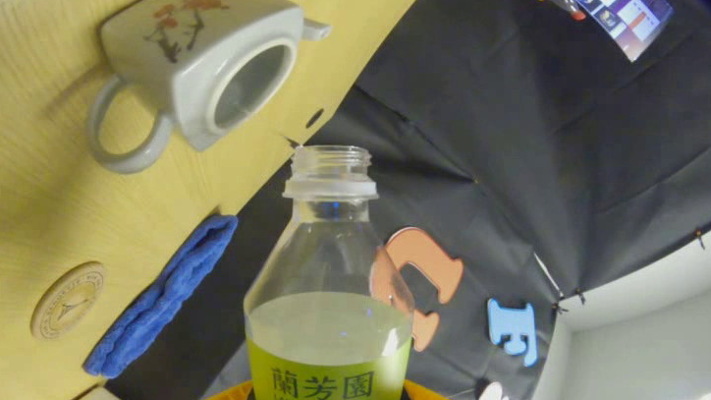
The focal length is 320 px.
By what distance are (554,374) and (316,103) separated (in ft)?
5.569

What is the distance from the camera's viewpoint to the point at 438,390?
74.9cm

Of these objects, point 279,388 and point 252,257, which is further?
point 252,257

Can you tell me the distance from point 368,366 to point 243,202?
2.010ft

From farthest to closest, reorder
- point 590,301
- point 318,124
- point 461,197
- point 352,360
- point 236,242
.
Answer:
point 590,301, point 461,197, point 318,124, point 236,242, point 352,360

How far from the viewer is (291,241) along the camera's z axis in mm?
101

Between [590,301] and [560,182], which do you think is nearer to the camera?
[560,182]

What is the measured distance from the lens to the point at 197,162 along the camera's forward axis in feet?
1.102

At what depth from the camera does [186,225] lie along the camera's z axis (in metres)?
0.417

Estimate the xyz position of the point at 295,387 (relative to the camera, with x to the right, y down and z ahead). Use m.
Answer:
(-0.018, 0.063, 0.078)

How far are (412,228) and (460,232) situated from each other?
0.736 ft

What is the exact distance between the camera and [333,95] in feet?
2.240

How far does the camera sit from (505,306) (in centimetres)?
105.7

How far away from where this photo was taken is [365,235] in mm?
104

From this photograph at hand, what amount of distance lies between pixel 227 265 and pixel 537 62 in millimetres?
1184

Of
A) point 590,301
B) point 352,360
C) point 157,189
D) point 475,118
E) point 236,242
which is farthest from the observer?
point 590,301

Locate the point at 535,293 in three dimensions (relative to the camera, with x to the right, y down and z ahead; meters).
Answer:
(0.827, 0.441, 1.205)

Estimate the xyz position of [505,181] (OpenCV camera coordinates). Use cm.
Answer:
(54.2, -9.3, 105.8)

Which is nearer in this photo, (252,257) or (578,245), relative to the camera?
(252,257)

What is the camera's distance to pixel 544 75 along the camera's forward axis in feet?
2.896

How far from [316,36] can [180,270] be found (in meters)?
0.418

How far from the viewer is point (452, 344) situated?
0.850 meters

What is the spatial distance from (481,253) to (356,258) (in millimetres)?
1087
